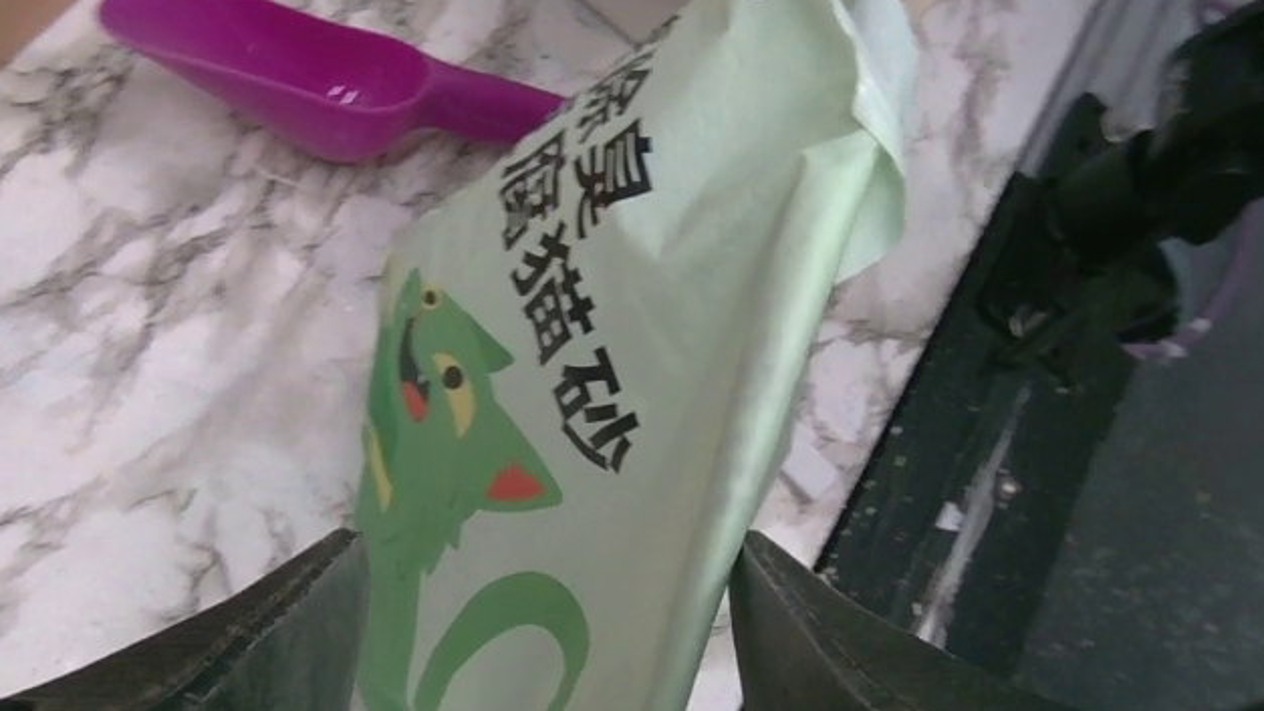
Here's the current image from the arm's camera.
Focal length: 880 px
Question: Along whichever side is longest, how long is the scoop? Tell me briefly.
Answer: Around 153 millimetres, longest side.

Question: Tell me the distance from the camera to the bag. Tell me briefly.
Answer: Somewhere near 182 millimetres.

